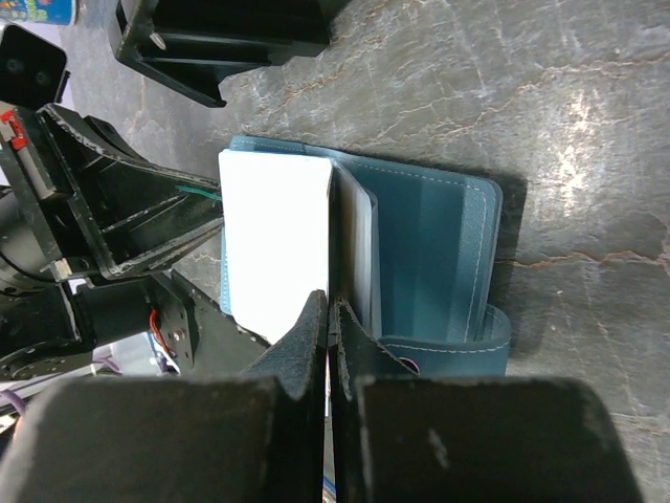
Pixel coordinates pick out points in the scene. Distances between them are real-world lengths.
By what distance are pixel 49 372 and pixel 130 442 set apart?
0.391m

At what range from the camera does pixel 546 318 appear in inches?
4.90

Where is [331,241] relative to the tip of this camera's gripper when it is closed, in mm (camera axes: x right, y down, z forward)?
(1, -22, 15)

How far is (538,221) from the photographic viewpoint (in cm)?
12.0

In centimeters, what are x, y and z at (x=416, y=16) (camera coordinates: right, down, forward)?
(2.7, -7.8, 13.4)

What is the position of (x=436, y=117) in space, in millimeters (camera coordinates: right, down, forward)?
(35, -45, 137)

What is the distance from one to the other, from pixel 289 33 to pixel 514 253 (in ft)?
0.348

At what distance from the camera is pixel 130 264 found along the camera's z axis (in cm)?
21.6

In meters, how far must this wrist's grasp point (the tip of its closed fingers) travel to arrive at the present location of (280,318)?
0.059

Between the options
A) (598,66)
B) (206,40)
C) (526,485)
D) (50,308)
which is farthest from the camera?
(50,308)

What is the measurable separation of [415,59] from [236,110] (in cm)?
12.5

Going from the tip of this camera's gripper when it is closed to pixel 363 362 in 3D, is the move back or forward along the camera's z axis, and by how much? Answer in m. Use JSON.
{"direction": "back", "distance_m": 0.065}

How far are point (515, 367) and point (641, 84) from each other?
0.088 m

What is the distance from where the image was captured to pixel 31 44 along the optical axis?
0.233 meters

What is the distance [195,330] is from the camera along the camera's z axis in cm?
35.3

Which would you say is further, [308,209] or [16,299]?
[16,299]

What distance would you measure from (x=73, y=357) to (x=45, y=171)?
203 millimetres

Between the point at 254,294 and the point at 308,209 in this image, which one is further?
the point at 254,294

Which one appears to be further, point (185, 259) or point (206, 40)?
point (185, 259)

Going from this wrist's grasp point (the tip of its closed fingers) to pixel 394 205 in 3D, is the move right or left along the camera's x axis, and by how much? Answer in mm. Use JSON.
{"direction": "right", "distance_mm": 25}

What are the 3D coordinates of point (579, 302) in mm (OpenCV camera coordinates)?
(70, 14, 116)

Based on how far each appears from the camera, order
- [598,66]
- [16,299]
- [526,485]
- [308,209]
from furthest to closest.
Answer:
1. [16,299]
2. [308,209]
3. [598,66]
4. [526,485]

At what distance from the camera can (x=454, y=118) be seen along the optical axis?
0.132 meters

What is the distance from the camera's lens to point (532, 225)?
122mm

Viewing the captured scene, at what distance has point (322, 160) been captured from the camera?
0.536 feet

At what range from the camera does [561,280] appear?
0.119m

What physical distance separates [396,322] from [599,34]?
0.108 meters
